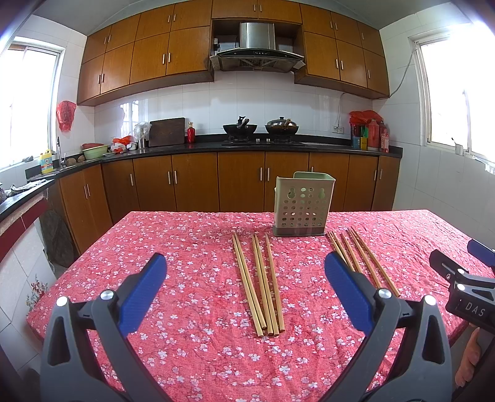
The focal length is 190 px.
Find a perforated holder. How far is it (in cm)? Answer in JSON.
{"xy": [303, 197], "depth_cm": 40.9}
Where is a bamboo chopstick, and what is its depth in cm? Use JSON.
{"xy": [269, 247], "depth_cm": 39.3}
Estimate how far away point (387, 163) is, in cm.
157.5
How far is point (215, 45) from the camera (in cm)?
151.8
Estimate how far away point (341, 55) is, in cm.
136.6
